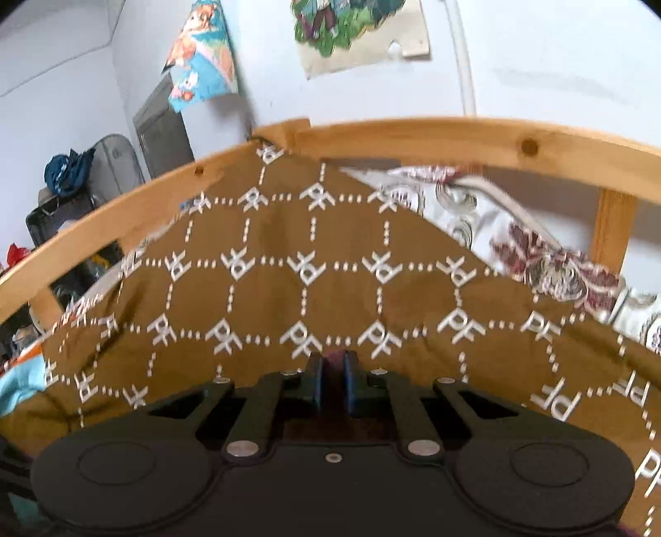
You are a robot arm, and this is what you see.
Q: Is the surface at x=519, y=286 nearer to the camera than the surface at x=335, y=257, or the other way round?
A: the surface at x=519, y=286
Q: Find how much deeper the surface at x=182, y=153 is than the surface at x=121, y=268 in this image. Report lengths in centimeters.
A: around 74.1 cm
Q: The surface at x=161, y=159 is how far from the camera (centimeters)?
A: around 133.1 cm
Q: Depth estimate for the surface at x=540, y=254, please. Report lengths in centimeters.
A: around 27.2 cm
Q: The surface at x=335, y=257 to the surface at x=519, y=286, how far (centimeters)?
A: around 17.6 cm
